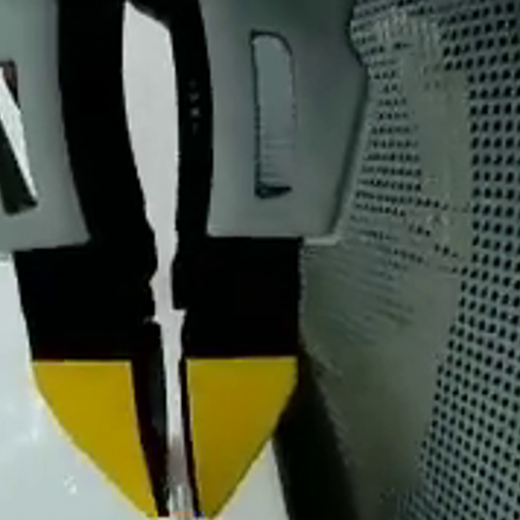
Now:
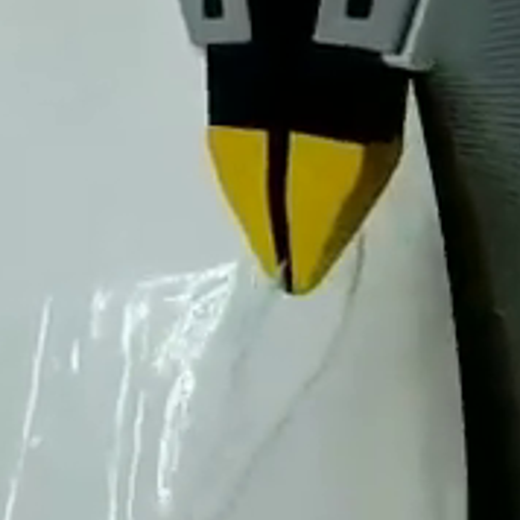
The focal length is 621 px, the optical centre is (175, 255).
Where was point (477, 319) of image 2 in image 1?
[319, 413]
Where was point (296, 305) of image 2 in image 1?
hidden
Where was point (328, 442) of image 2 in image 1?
out of view
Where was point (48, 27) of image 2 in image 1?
out of view
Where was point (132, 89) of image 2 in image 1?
out of view
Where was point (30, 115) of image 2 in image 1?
out of view
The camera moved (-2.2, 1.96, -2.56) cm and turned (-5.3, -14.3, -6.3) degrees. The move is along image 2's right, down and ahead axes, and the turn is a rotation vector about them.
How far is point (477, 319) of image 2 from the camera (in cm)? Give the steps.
Same point in image 1: (319, 413)
Lens distortion: too large to triangulate
Depth by eye: about 21.8 cm
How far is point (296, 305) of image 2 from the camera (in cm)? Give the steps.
Same point in image 1: hidden, so can't triangulate
Depth by eye: about 24.4 cm
